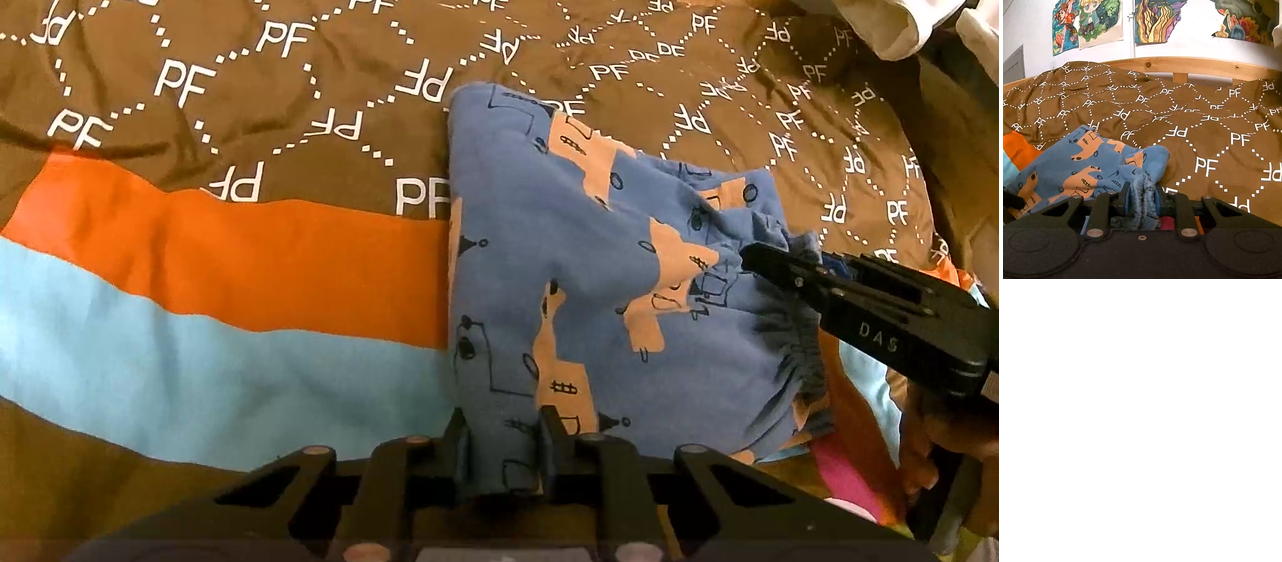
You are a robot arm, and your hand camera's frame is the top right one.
From the lens, point (x=1029, y=189) is about eighteen centimetres away.
Taking depth into account, the wooden bed rail near (x=1183, y=66) and the pants near (x=1089, y=167) are forty-two centimetres apart.
Point (x=1155, y=155) and point (x=1265, y=70) sit about forty-five centimetres from each other.
From the viewpoint of this photo, the wooden bed rail near (x=1183, y=66) is forty-six centimetres away.
